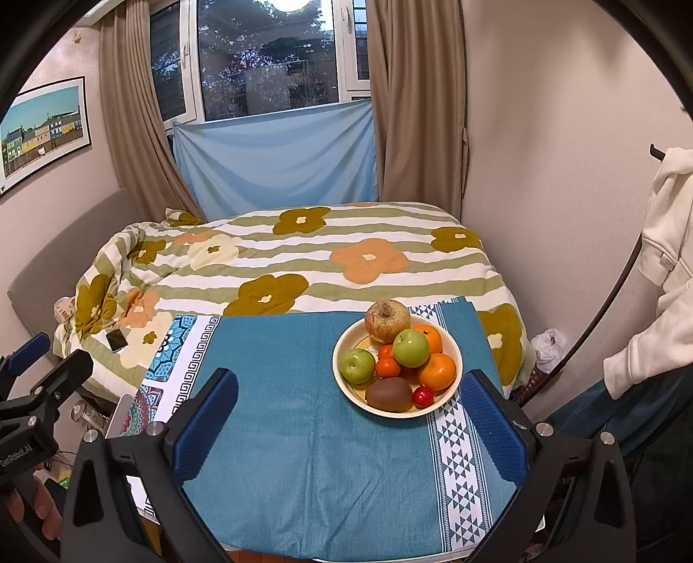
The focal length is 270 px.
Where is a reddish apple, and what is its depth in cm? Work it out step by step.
Location: (386, 321)
Edge pixels: (368, 334), (403, 305)
Apparent span = sqrt((403 - 368)**2 + (334 - 305)**2) = 45 px
Real span ~ 7.0 cm
Depth = focal length * real span / apparent span = 270 * 7.0 / 45 = 42.0 cm
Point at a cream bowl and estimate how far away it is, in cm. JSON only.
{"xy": [348, 392], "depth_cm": 35.0}
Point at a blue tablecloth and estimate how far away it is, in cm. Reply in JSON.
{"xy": [295, 433], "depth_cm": 33.6}
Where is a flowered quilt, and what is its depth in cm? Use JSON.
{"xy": [303, 260], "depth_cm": 99.5}
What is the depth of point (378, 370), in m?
0.365
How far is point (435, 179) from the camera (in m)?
1.417
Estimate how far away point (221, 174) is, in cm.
143.5
